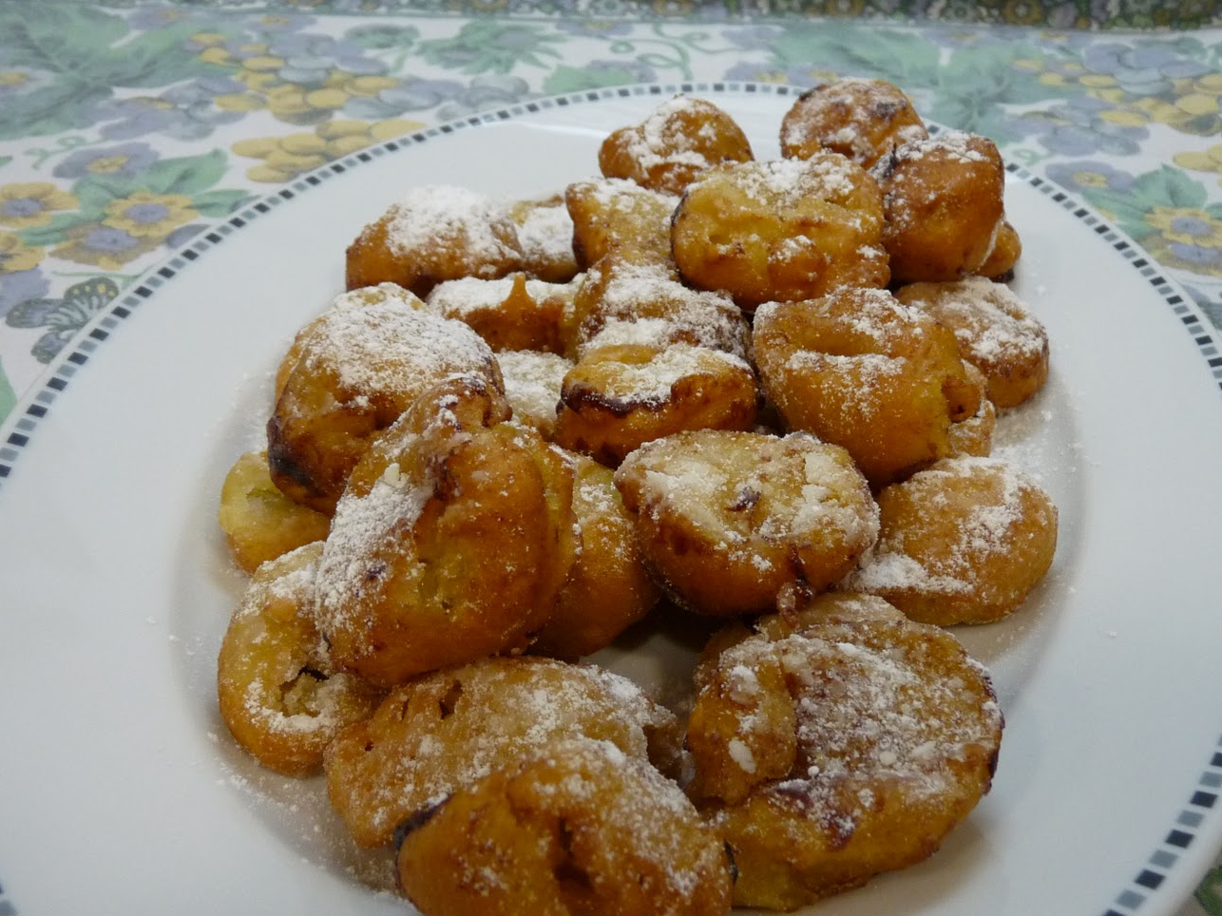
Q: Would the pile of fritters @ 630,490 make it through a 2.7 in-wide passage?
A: No.
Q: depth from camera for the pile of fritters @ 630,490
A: Around 14.4 in.
